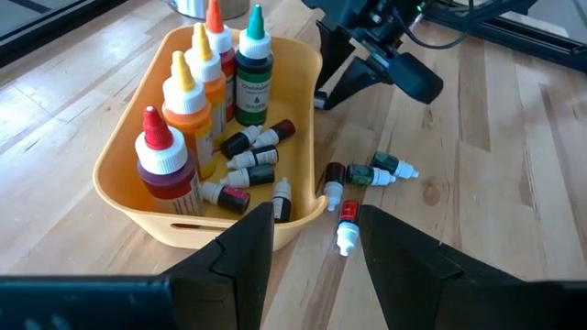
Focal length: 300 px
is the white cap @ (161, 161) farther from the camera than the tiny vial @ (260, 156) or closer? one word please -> Closer
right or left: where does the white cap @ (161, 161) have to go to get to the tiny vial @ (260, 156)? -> Right
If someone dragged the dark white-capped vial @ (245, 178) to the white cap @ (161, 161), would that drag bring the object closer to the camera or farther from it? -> Closer
